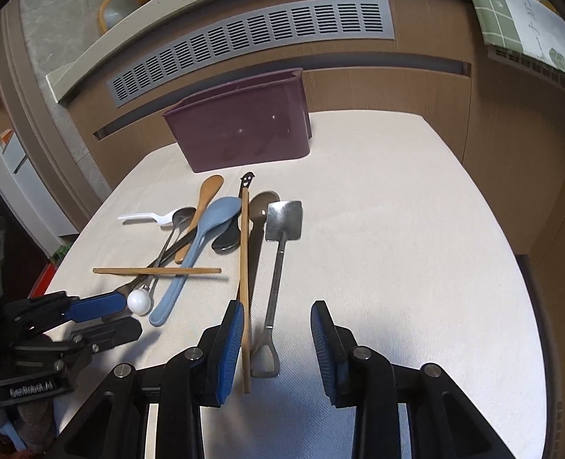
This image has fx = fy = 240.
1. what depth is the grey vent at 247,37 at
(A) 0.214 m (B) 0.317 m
B
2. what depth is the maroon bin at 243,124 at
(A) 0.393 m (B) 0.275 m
B
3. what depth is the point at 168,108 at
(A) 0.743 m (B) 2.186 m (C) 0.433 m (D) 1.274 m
C
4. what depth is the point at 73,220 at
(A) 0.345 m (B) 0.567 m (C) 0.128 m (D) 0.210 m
B
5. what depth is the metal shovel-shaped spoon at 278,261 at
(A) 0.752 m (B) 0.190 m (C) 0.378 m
B
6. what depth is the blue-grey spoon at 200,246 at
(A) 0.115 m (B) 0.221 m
B
